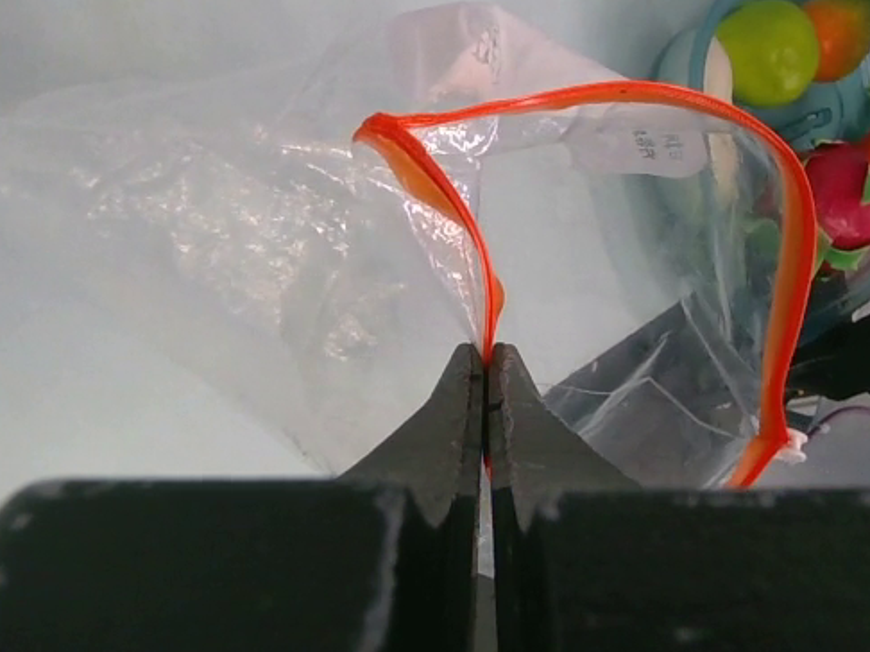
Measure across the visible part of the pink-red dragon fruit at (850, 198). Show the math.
Actual size ~ 8.6 cm
Edges: (844, 143), (859, 264)
Apparent size = sqrt((859 - 844)**2 + (264 - 143)**2) = 122 px
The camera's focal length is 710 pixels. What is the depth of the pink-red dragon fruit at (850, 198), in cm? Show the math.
Depth = focal length * actual size / apparent size = 710 * 8.6 / 122 = 50.0 cm
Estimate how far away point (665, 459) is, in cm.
52.3
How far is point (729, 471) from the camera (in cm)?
55.1
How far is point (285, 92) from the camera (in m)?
0.35
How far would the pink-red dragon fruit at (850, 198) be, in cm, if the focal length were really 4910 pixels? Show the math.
Depth = focal length * actual size / apparent size = 4910 * 8.6 / 122 = 346.1 cm
